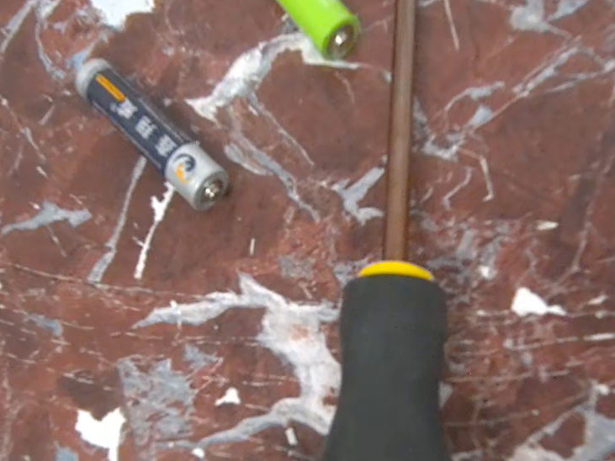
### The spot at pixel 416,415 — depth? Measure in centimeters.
It's about 8.8 cm away.

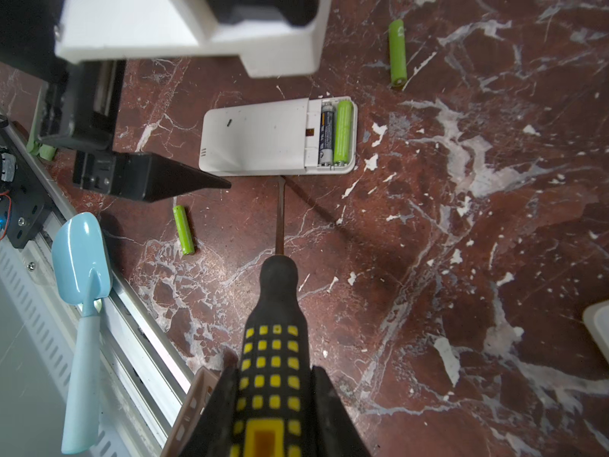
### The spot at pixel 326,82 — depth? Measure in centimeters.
It's about 21.7 cm away.

